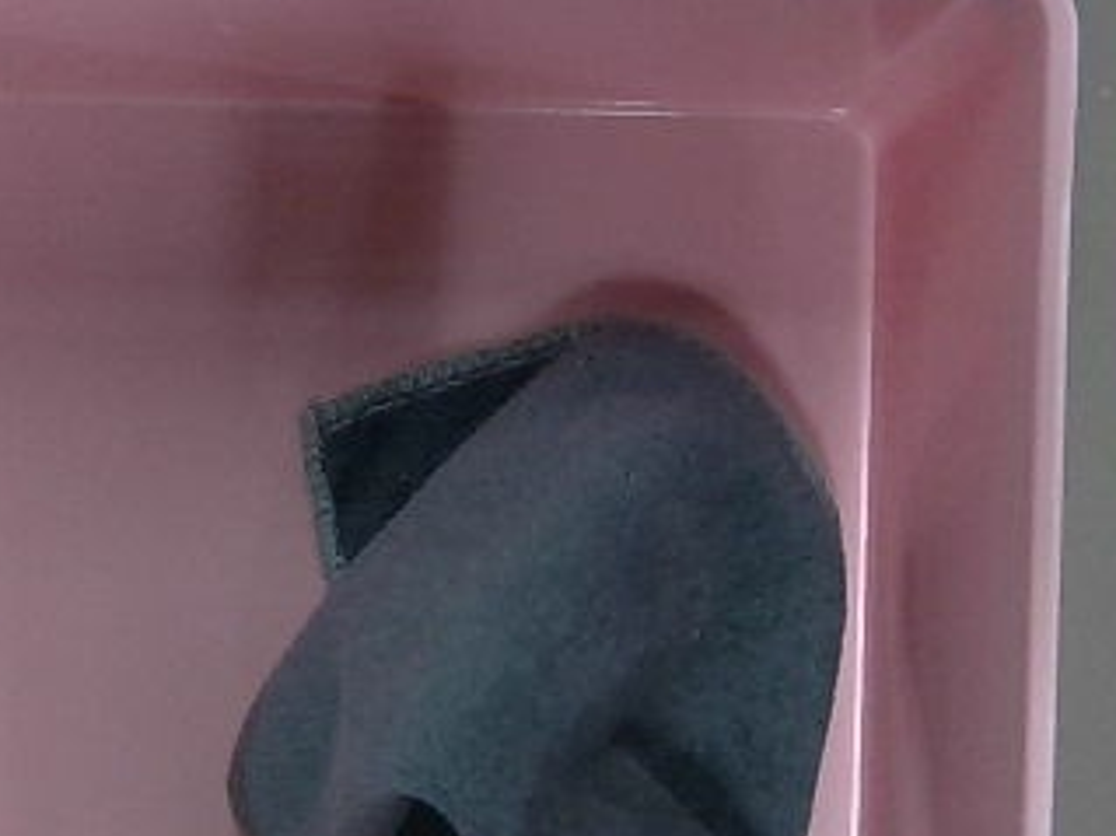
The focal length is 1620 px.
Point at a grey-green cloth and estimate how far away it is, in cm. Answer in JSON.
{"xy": [558, 680], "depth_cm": 27.1}
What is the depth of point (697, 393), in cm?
30.5
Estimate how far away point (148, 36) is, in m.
0.286
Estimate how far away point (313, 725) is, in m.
0.298
